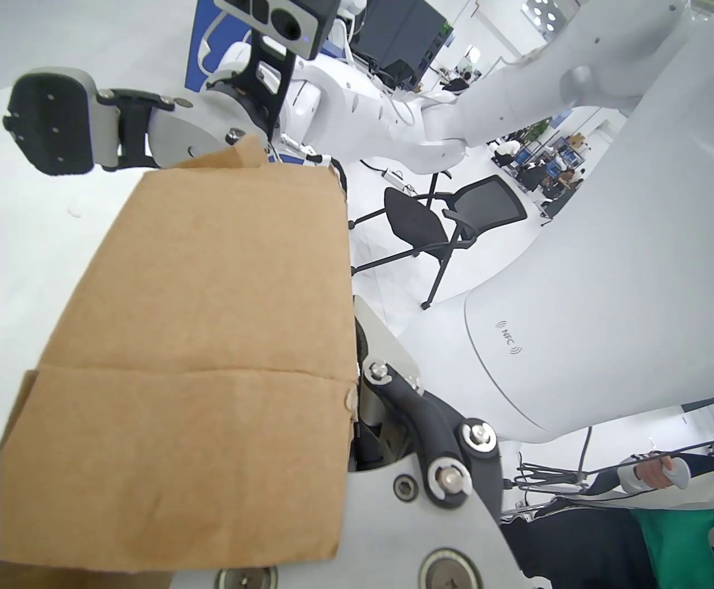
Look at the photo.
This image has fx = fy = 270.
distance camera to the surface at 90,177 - 39 cm
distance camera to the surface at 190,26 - 246 cm
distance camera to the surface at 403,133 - 36 cm
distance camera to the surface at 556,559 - 59 cm
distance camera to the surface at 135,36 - 190 cm
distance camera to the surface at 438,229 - 158 cm
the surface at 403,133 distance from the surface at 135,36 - 303 cm
